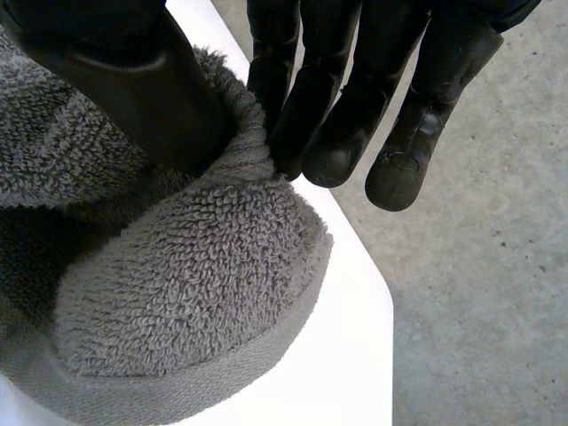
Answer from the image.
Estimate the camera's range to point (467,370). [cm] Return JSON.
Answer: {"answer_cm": 67.9}
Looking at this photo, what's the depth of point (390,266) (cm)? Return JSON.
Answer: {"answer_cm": 66.2}
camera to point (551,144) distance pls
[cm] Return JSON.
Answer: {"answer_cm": 52.7}
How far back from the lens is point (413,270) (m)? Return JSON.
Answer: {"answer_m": 0.651}
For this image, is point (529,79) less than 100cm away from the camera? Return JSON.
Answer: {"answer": true}
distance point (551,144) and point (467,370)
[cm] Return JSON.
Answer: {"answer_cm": 44.4}
